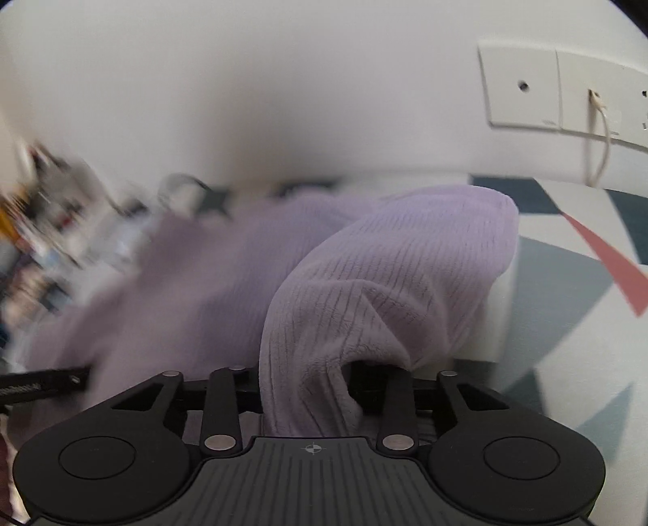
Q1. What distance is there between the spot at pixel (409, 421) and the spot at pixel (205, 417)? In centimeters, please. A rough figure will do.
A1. 5 cm.

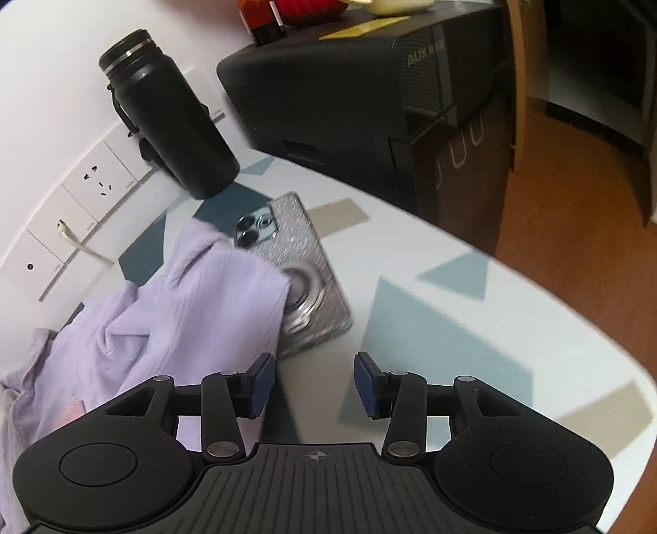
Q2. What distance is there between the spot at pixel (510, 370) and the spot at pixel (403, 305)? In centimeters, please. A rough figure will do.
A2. 9 cm.

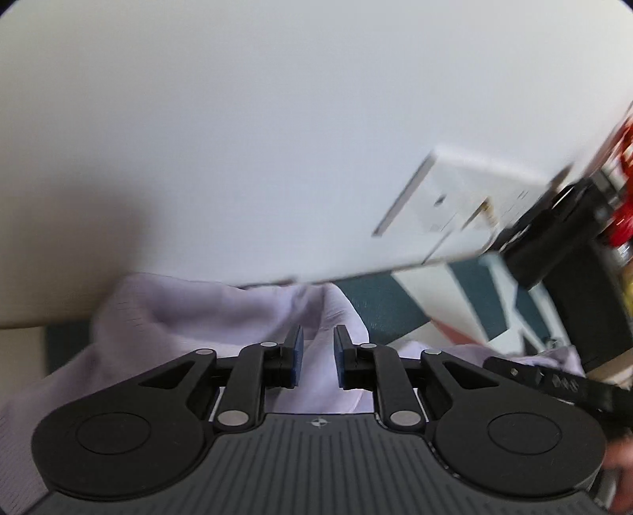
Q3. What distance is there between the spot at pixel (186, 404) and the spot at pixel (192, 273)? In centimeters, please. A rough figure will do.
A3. 16 cm.

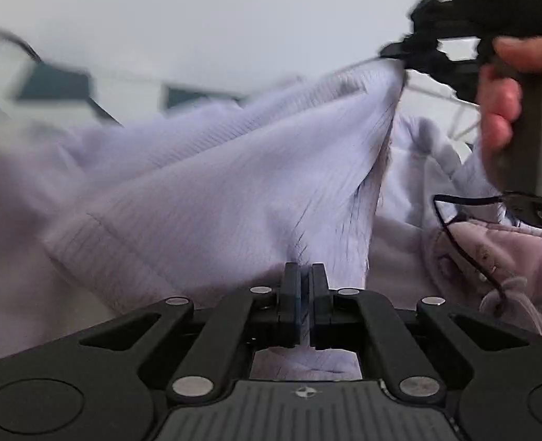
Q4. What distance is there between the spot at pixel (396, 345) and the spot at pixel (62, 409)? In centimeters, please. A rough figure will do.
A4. 6 cm.

